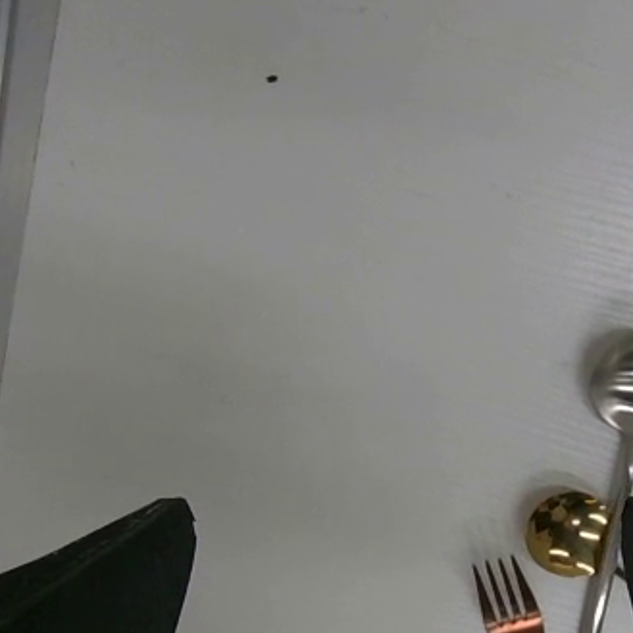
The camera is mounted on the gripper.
gripper close to the gold fork at pixel [512, 618]: should it move right or left to back off?
Options: right | left
left

Does a forward move of 4 centimetres take the gripper's fingertips past the gold fork at pixel [512, 618]?
Options: Yes | No
No

